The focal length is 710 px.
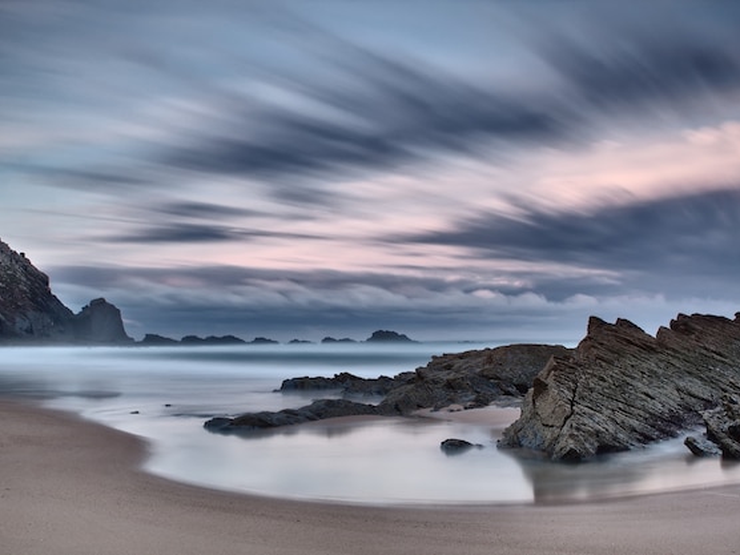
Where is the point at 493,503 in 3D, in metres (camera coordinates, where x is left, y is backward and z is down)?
(-2.32, -13.35, 4.27)

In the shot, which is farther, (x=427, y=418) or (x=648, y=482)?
(x=427, y=418)

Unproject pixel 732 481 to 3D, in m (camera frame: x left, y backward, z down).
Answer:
(-7.54, -14.69, 4.24)

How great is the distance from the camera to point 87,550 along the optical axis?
9137 millimetres

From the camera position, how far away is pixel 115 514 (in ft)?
36.5

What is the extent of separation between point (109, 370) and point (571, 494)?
7192 cm

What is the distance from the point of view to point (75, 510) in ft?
37.0

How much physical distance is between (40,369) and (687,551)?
76869 millimetres

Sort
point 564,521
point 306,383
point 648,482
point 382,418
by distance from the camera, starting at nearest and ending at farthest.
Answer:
point 564,521
point 648,482
point 382,418
point 306,383

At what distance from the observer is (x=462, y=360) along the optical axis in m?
41.7

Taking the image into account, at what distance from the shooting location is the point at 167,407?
34.1m

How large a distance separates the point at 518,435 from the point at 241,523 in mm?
10809

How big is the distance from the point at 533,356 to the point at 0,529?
103ft

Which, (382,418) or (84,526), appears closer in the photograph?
(84,526)

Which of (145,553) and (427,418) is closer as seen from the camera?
(145,553)

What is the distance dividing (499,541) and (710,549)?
2.78 metres

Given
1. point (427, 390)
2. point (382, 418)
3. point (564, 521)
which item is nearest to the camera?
point (564, 521)

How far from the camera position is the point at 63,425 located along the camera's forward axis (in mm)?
23682

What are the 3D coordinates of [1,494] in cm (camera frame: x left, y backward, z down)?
(633, -1222, 374)

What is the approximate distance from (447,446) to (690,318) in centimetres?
1104

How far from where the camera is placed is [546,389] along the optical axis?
19300 mm

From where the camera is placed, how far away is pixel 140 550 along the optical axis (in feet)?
30.1

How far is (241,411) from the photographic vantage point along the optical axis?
109 ft
